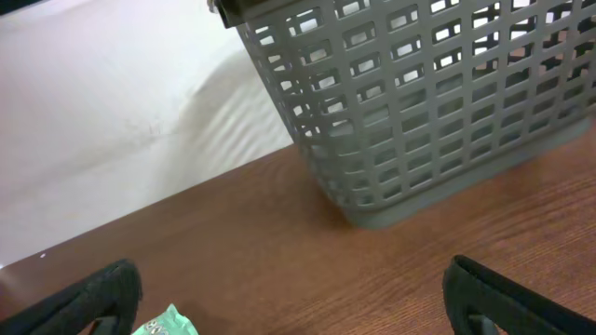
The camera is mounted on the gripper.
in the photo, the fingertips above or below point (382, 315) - above
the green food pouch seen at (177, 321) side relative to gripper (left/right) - left
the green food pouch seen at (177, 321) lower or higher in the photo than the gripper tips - lower
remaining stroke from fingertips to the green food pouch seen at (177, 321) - 13.7cm
